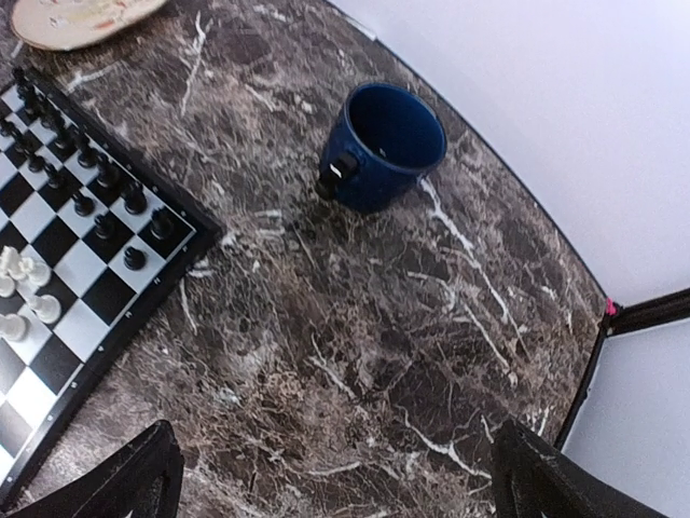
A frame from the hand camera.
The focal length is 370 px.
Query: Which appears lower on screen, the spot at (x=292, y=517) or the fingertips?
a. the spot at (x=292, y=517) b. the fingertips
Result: a
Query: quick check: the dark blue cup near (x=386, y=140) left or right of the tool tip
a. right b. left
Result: a
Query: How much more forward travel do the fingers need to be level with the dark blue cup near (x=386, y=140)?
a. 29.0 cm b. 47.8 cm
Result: a
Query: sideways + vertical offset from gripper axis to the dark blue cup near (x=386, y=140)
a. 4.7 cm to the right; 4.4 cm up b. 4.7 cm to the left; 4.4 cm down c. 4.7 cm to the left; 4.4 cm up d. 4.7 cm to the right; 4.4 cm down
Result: a
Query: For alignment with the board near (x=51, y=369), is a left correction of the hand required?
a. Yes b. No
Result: a
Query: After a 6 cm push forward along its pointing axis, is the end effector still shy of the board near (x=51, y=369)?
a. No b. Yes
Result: b
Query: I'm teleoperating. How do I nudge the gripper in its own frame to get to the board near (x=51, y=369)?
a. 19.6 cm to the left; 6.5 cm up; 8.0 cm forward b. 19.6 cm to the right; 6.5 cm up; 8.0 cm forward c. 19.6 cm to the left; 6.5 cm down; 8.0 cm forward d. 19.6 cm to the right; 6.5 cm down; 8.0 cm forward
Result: c
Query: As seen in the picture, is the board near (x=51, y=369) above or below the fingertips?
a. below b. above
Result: b
